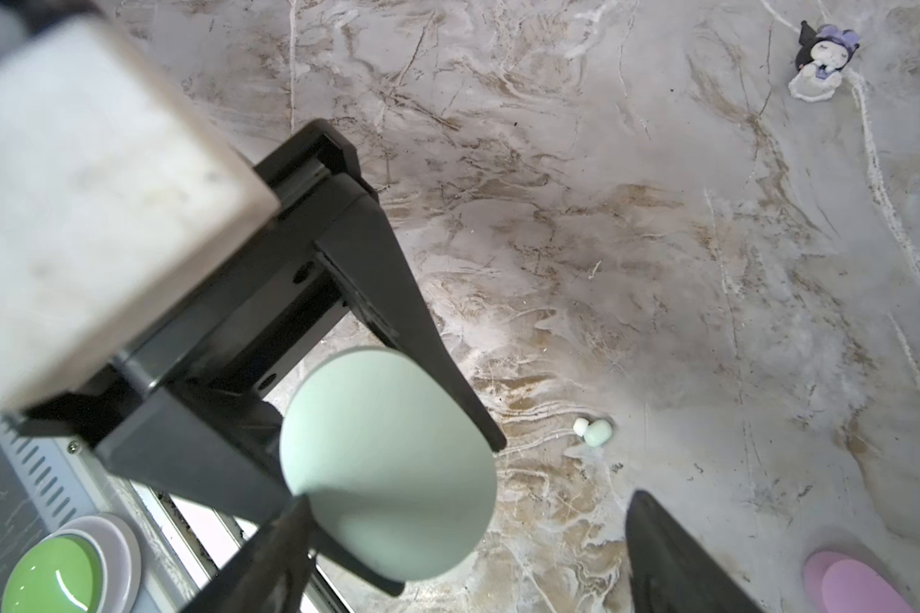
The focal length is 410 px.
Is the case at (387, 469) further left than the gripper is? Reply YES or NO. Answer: YES
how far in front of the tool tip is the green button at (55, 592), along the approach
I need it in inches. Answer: In the pointing direction, the distance still to close between the jaws and the green button at (55, 592) is 4.4 inches.
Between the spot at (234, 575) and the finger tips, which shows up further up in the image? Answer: The finger tips are further up in the image.
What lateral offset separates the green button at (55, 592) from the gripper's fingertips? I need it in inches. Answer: The arm's lateral step to align the jaws with the green button at (55, 592) is 11.7 inches to the left.
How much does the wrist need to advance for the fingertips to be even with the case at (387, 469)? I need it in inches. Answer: To be level with the case at (387, 469), the gripper must still advance 0.3 inches.
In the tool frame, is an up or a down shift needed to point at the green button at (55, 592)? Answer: For pointing at the green button at (55, 592), the required vertical shift in the gripper frame is down.
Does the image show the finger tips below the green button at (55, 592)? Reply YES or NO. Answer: NO.
